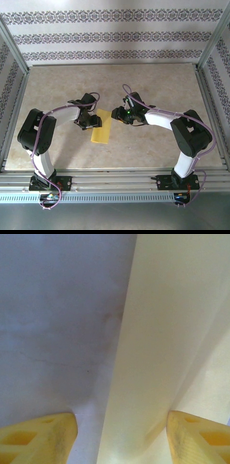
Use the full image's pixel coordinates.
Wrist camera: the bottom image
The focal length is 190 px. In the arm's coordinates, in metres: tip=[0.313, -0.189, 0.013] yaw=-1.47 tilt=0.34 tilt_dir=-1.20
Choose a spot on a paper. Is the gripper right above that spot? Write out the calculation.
Paper: at (178, 330)
Going straight down, the gripper lands at: (117, 417)
Offset right in the picture ~ 0.029 m
Offset up in the picture ~ 0.044 m
Picture right, in the arm's axes = (cos(yaw), sin(yaw)) = (cos(-1.47), sin(-1.47)) = (0.101, -0.995)
Picture up, in the arm's axes = (-sin(yaw), cos(yaw)) = (0.995, 0.101)
Move = offset right * picture right + offset up * picture up = 0.029 * (0.101, -0.995) + 0.044 * (0.995, 0.101) = (0.047, -0.024) m
Target = tip + move = (0.313, -0.189) + (0.047, -0.024) = (0.360, -0.213) m
Distance to move = sqrt(0.047**2 + (-0.024)**2) = 0.053 m
Lined up (within 0.02 m)? 0.053 >= 0.02, so no
